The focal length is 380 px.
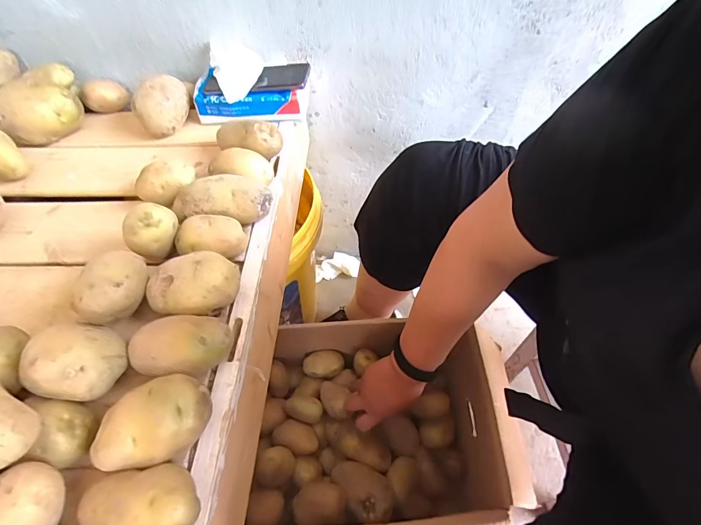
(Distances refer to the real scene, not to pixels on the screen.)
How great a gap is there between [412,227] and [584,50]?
0.368 m

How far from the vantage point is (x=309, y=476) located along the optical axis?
0.582 metres

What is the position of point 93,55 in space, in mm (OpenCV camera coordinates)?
(-398, -320, 584)

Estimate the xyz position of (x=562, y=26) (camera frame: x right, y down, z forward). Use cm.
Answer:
(28.7, -32.0, 51.1)

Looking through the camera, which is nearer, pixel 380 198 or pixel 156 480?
pixel 156 480

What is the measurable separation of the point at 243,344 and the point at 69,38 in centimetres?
56.0

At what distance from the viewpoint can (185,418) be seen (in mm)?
278

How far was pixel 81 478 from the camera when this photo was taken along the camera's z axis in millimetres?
300

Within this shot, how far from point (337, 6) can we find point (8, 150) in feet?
1.547

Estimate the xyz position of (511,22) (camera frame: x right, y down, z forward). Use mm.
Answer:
(218, -326, 511)

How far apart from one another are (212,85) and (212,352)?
401 mm

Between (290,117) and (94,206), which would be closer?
(94,206)

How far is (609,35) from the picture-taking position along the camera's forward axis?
0.517m

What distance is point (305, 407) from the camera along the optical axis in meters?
0.614

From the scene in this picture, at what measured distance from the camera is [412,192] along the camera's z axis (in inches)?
18.43

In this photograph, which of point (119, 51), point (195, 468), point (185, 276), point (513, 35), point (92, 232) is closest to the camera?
point (195, 468)

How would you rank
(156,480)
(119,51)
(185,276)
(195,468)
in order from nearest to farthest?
1. (156,480)
2. (195,468)
3. (185,276)
4. (119,51)

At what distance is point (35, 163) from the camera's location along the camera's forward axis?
51.9 centimetres

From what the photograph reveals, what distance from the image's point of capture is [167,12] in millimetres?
527

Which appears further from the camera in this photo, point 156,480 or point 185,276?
point 185,276

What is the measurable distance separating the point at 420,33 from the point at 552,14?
0.173 m

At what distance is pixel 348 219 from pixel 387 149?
0.207 metres

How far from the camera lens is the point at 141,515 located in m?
0.240
